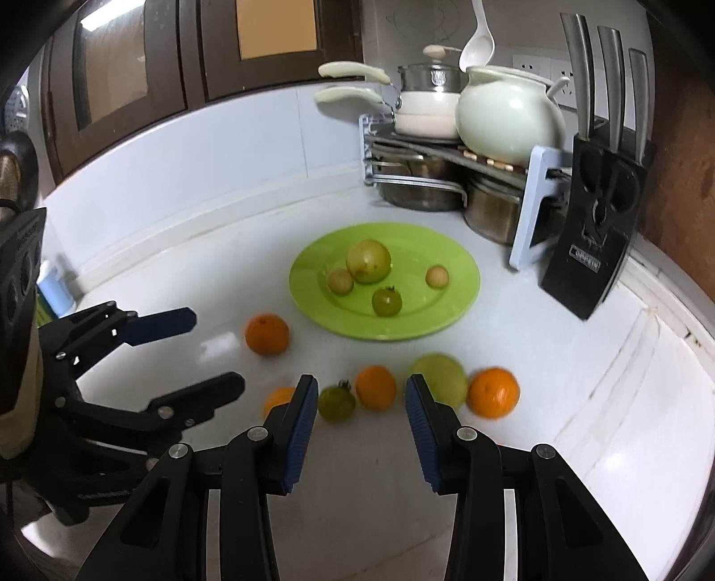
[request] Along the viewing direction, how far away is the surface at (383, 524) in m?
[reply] 0.141 m.
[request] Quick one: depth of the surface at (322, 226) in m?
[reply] 0.444 m.
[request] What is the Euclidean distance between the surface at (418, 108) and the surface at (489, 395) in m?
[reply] 0.430 m.
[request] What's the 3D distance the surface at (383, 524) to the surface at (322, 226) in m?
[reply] 0.419 m.
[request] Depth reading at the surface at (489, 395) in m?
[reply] 0.175 m.
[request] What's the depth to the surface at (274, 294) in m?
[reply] 0.321 m.
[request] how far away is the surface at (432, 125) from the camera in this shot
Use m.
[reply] 0.363 m.
